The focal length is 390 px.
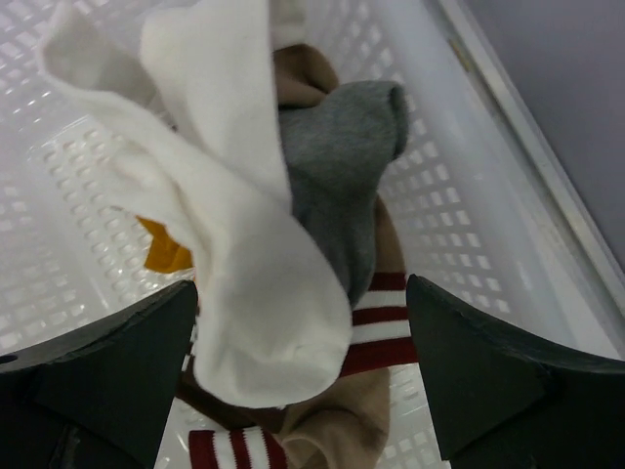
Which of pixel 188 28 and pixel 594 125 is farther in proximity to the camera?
pixel 594 125

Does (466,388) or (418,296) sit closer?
(466,388)

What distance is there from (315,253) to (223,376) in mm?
74

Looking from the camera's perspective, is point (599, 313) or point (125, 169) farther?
point (599, 313)

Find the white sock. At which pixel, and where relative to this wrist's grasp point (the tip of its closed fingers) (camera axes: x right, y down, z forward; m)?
(245, 245), offset (-0.025, -0.016, 0.018)

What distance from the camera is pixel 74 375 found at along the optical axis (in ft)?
0.244

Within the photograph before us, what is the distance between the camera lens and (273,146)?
168 mm

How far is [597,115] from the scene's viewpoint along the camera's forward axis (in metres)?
0.222

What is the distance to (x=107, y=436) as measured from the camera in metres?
0.086

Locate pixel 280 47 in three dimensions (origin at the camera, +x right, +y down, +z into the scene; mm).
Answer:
(-17, -96, 193)

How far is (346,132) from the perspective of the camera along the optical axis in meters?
0.169

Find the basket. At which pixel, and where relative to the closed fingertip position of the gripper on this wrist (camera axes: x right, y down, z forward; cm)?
(469, 195), offset (6.7, -3.6, 0.4)

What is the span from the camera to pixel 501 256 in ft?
0.507

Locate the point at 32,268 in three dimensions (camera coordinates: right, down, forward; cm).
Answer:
(-16.9, 1.8, 22.8)

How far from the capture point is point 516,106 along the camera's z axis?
25.8 centimetres

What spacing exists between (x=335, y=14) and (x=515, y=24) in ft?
0.451

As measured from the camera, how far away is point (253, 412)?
8.97 inches

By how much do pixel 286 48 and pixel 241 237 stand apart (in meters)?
0.103

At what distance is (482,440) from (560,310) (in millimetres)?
93
